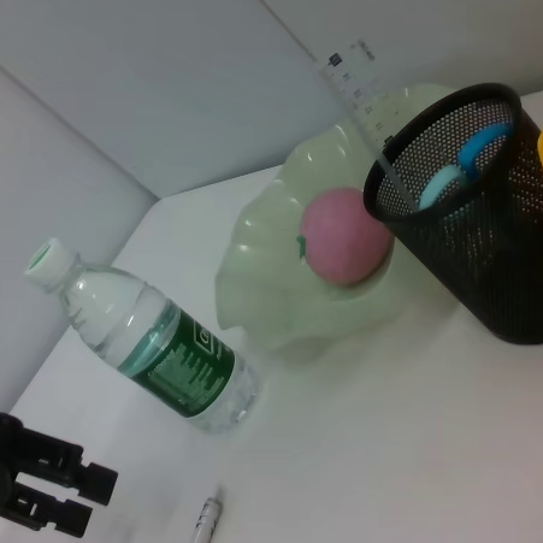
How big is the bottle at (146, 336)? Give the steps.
Physical size ≈ 18.0 cm
Opposite edges: (35, 256), (250, 411)
Apparent size = sqrt((250 - 35)^2 + (411 - 256)^2) = 265 px
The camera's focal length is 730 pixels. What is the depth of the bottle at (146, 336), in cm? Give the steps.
Distance = focal length * physical size / apparent size = 730 * 18.0 / 265 = 49.6 cm
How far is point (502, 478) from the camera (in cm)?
32.6
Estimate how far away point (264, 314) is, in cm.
50.6
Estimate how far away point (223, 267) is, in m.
0.550
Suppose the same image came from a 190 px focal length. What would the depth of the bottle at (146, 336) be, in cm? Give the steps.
Distance = focal length * physical size / apparent size = 190 * 18.0 / 265 = 12.9 cm
